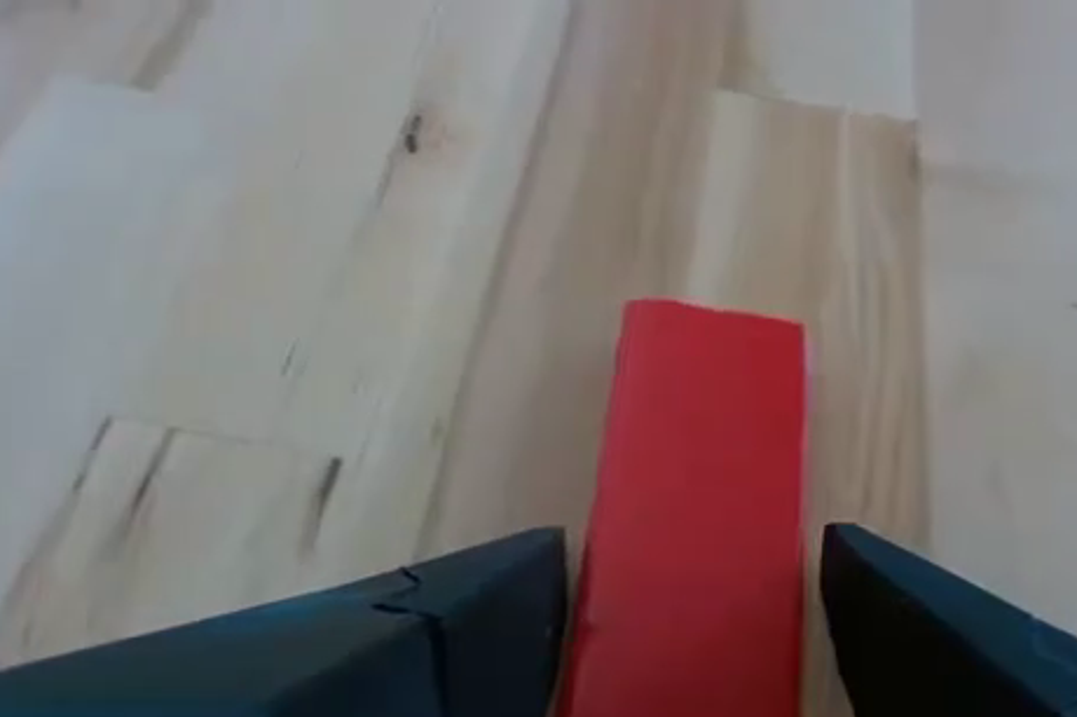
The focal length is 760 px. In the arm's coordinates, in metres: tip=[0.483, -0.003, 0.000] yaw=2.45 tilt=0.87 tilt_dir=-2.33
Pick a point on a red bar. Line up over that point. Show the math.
Red bar: at (696, 469)
Where the gripper would land: (688, 561)
Gap right in the picture: about 0.000 m
Gap up in the picture: about 0.011 m
Picture right, in the arm's axes = (cos(yaw), sin(yaw)) = (cos(2.45), sin(2.45)) = (-0.770, 0.638)
Picture up, in the arm's axes = (-sin(yaw), cos(yaw)) = (-0.638, -0.770)
Move = gap right * picture right + gap up * picture up = 0.000 * (-0.770, 0.638) + 0.011 * (-0.638, -0.770) = (-0.007, -0.008) m
New position = tip + move = (0.483, -0.003) + (-0.007, -0.008) = (0.476, -0.011) m
Distance to move = sqrt((-0.007)^2 + (-0.008)^2) = 0.011 m
Already lined up (within 0.02 m)? 0.011 < 0.02, so yes
